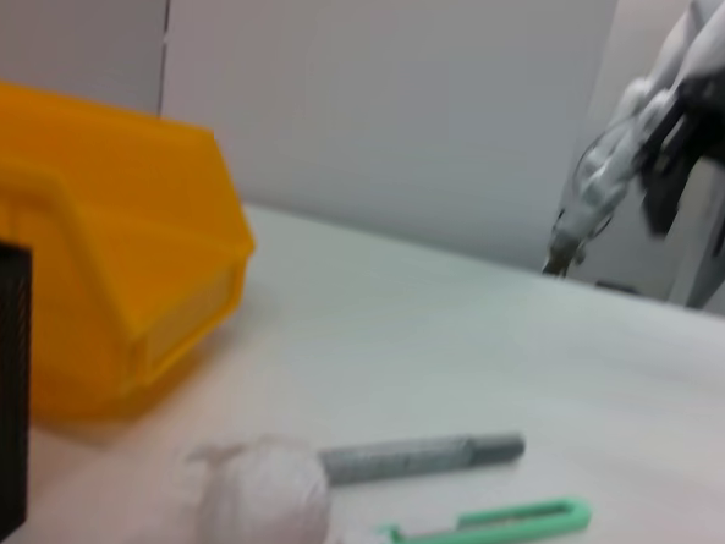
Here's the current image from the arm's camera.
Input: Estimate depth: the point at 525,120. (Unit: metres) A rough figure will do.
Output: 0.69 metres.
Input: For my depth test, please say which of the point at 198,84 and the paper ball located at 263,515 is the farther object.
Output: I think the point at 198,84.
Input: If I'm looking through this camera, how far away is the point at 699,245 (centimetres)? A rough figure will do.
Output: The point at 699,245 sits about 186 centimetres away.
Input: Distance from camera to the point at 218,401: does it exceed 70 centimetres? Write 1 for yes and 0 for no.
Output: 0
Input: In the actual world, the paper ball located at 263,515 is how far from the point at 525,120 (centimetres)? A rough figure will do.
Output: About 51 centimetres.
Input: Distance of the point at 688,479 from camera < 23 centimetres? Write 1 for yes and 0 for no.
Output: 0
